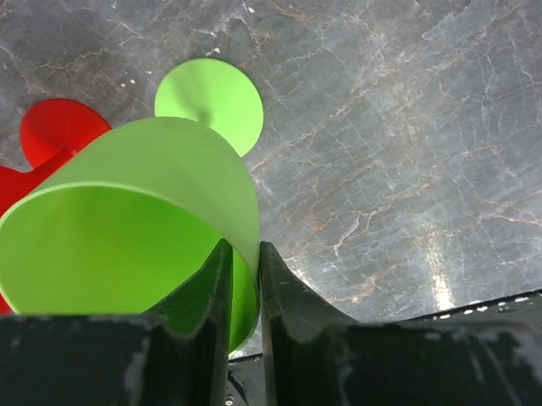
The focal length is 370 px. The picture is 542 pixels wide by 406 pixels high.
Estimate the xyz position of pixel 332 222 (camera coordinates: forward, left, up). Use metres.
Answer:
(0.297, -0.049, -0.015)

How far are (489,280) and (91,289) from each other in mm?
323

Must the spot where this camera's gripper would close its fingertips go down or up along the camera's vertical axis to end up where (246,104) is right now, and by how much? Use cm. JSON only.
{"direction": "up", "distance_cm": 8.5}

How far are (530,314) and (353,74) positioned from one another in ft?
0.942

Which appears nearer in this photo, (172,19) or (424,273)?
(172,19)

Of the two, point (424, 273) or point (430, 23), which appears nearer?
point (430, 23)

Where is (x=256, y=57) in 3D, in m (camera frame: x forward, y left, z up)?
(0.232, 0.010, 0.093)

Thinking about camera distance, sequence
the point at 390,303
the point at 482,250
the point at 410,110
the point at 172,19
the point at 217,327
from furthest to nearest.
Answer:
1. the point at 390,303
2. the point at 482,250
3. the point at 410,110
4. the point at 172,19
5. the point at 217,327

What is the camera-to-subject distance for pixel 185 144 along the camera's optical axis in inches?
5.28

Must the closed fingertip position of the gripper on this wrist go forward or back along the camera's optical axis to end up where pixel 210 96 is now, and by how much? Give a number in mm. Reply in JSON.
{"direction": "forward", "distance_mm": 92}

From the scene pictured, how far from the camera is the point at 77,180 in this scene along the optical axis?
0.102 m

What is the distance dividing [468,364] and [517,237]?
327 millimetres

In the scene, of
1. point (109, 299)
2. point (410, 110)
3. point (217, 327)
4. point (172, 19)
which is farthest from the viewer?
point (410, 110)

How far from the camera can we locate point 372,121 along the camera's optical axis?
254mm

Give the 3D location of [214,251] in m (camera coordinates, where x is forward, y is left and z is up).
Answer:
(0.127, 0.020, -0.017)

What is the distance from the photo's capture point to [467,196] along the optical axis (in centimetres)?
28.5

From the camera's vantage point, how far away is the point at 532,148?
264 millimetres

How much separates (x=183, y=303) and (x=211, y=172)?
58 mm

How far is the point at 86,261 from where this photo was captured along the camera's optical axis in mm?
149

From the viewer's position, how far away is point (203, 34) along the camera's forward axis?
0.224m

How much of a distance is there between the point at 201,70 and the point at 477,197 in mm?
223

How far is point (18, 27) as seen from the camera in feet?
0.723

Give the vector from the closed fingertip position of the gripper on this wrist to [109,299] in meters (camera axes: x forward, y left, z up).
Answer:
(0.001, 0.058, -0.022)

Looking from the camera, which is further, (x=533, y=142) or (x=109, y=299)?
(x=533, y=142)

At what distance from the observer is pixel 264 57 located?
0.232 m

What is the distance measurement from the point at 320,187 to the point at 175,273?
146mm

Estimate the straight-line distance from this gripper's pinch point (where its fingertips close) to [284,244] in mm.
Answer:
162
